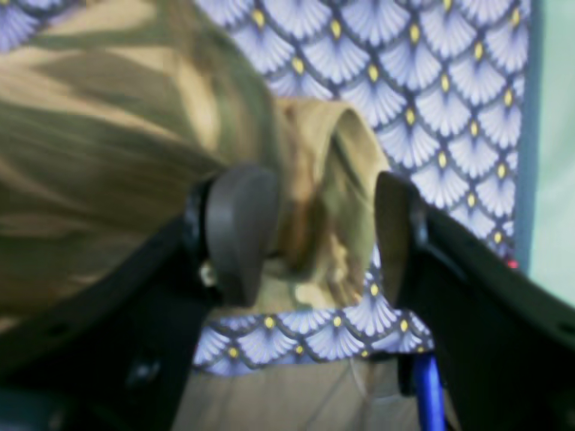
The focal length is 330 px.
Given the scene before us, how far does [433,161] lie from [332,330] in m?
0.112

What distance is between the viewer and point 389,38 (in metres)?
0.166

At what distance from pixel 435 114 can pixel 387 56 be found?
0.040m

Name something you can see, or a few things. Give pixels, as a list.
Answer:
- T-shirt (82,150)

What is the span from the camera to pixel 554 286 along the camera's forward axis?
19.9 cm

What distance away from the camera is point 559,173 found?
7.36 inches

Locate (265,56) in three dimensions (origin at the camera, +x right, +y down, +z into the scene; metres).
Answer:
(-0.010, -0.078, 0.163)

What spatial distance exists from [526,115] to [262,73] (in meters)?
0.153

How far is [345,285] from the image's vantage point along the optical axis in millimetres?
178

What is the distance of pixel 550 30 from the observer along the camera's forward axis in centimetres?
17.2

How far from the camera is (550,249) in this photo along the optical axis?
7.68 inches

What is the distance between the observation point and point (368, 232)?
0.579ft

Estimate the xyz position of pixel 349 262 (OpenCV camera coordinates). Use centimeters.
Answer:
(3.5, 2.6, 17.9)

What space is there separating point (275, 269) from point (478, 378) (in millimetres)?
112

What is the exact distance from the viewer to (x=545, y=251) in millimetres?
195
